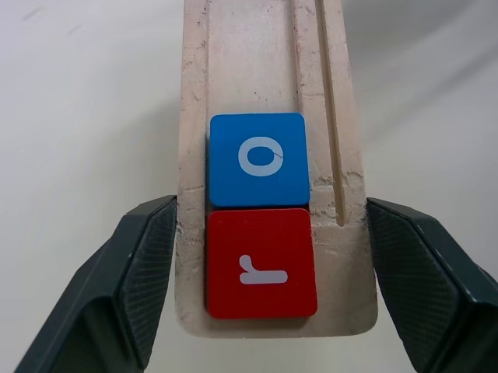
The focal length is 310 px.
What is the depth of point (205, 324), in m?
0.091
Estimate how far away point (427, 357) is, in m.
0.067
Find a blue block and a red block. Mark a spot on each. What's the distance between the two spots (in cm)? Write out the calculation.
Blue block: pixel (258, 159), depth: about 9.8 cm
Red block: pixel (260, 249), depth: about 8.9 cm
Gap across the image: about 2.7 cm
Depth gap = 9.8 - 8.9 = 0.9 cm
Distance = sqrt(gap across the image^2 + depth gap^2) = sqrt(2.7^2 + 0.9^2) = 2.8 cm
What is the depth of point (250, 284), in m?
0.087
